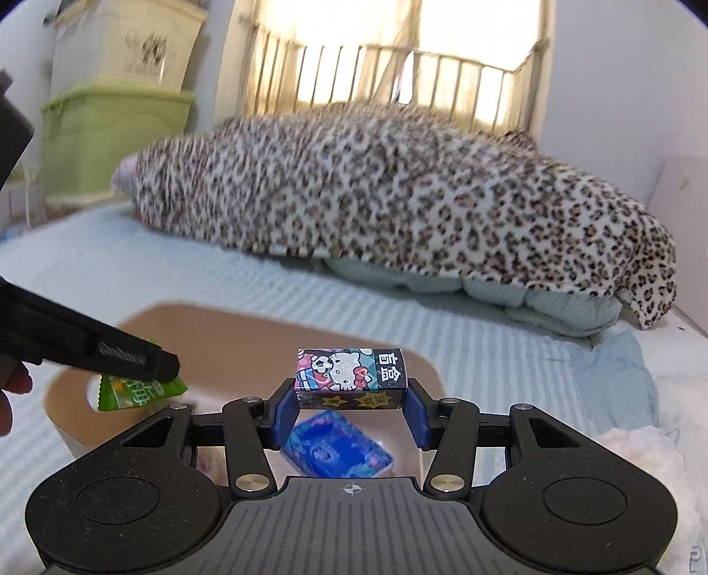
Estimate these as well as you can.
Say the depth of the spot at [157, 231].
around 79.6 centimeters
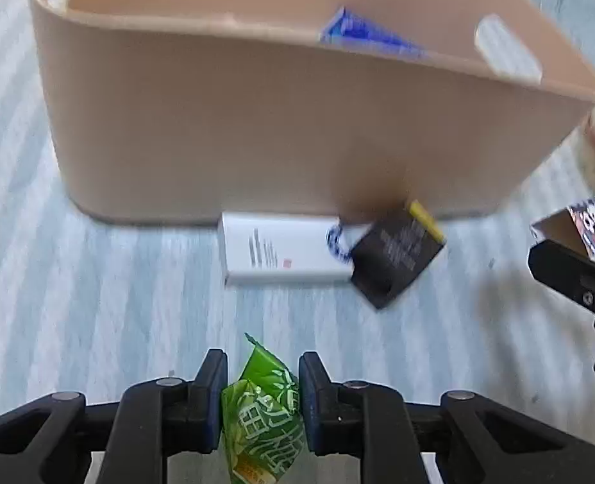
Say the depth of the spot at [438, 52].
around 35.4 centimeters
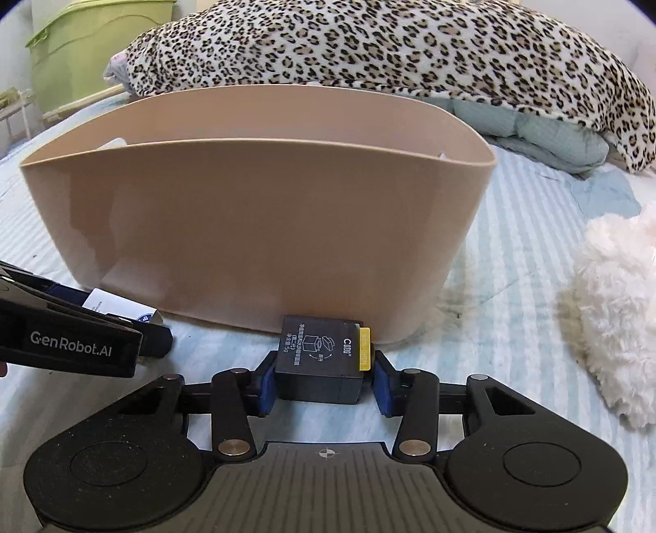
Say the depth of the spot at [490, 412].
around 6.7 centimeters
